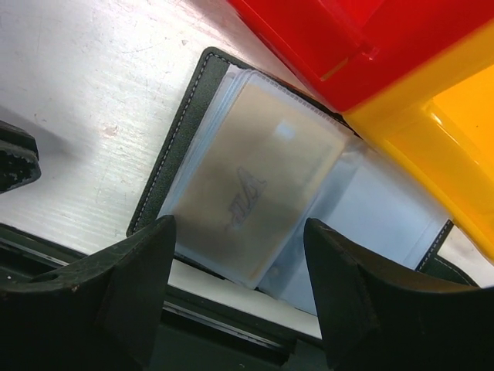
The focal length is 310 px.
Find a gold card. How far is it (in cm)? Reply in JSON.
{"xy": [272, 154], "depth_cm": 14.6}
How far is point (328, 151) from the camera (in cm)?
14.6
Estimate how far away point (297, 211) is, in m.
0.154
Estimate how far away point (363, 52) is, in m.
0.099
